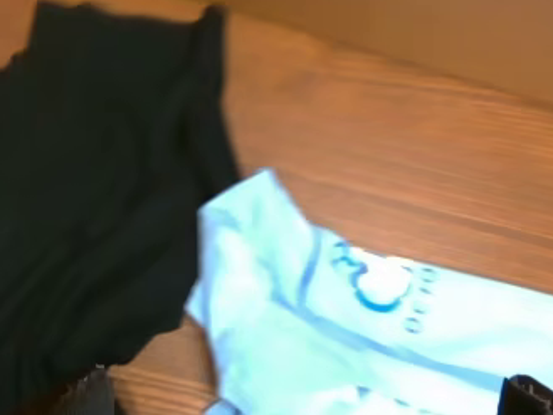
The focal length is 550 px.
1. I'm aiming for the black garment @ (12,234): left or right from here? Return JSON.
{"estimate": "left"}
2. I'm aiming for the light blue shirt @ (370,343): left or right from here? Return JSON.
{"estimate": "right"}
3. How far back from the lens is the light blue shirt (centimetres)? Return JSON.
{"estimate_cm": 50.4}
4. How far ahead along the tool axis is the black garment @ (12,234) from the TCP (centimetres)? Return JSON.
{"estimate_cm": 33.3}
